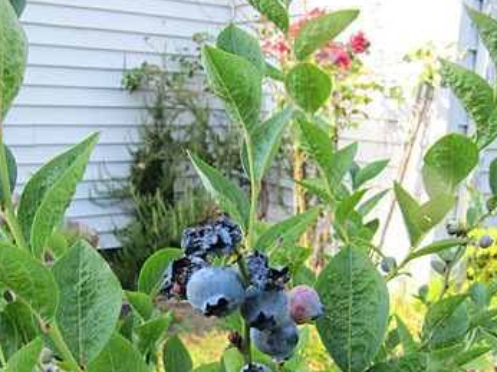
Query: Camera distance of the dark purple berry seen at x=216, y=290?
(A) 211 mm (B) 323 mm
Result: A
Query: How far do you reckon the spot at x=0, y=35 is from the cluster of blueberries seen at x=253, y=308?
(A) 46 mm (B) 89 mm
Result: B
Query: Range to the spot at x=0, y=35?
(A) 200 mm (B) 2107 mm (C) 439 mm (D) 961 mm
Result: A
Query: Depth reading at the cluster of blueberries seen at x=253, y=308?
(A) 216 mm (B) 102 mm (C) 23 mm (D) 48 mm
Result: A
